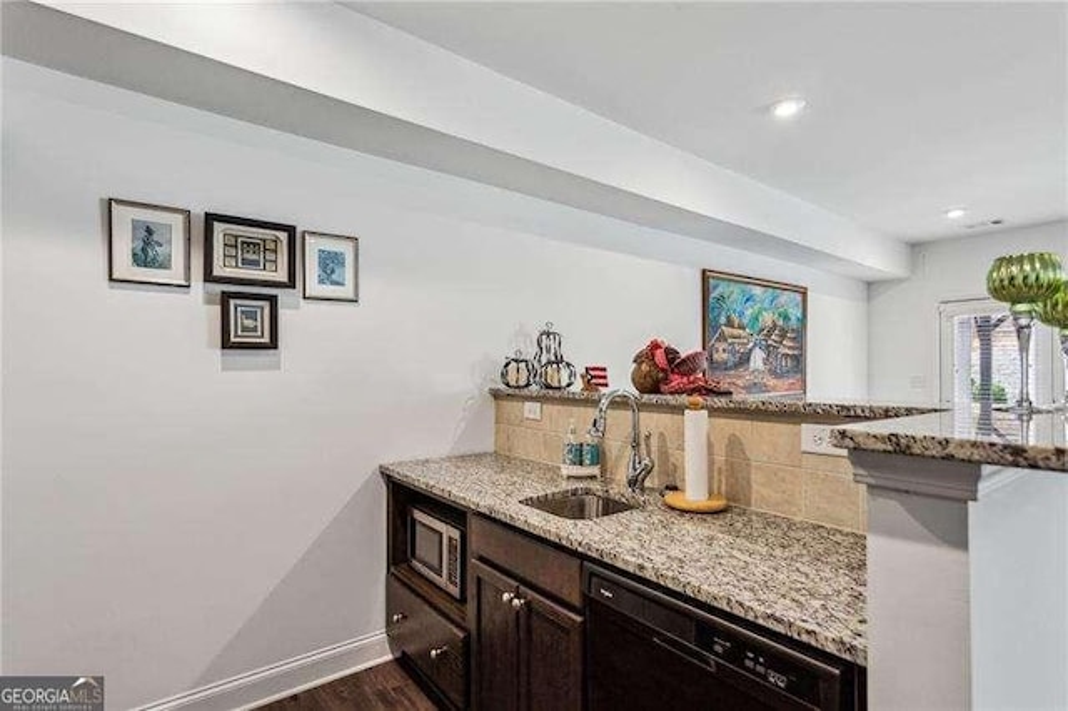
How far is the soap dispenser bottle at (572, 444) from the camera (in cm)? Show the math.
Edge pixels: (573, 422), (572, 465)
Actual size ≈ 17.2 cm
Apparent size = √((573 - 572)² + (465 - 422)²) = 43 px
Focal length ≈ 540 px
Distance from the camera = focal length × actual size / apparent size = 540 × 17.2 / 43 = 216.0 cm
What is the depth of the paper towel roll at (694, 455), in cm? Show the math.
Edge pixels: (695, 409), (696, 501)
Actual size ≈ 28.6 cm
Apparent size = √((696 - 695)² + (501 - 409)²) = 92 px
Distance from the camera = focal length × actual size / apparent size = 540 × 28.6 / 92 = 167.9 cm
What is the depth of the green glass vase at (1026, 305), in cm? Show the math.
Edge pixels: (994, 259), (1031, 411)
Actual size ≈ 33.7 cm
Apparent size = √((1031 - 994)² + (411 - 259)²) = 156 px
Distance from the camera = focal length × actual size / apparent size = 540 × 33.7 / 156 = 116.7 cm
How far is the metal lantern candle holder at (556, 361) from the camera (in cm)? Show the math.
Edge pixels: (540, 329), (566, 390)
Actual size ≈ 34.7 cm
Apparent size = √((566 - 540)² + (390 - 329)²) = 66 px
Distance from the camera = focal length × actual size / apparent size = 540 × 34.7 / 66 = 283.9 cm
